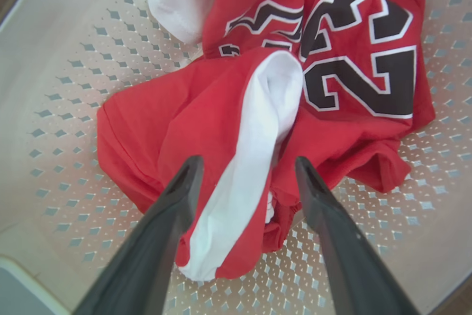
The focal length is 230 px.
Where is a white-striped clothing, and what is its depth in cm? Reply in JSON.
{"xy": [208, 115], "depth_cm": 12.7}
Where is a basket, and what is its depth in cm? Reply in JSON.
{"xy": [13, 115], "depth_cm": 11.7}
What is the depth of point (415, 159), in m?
0.163
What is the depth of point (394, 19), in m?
0.131
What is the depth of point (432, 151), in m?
0.156
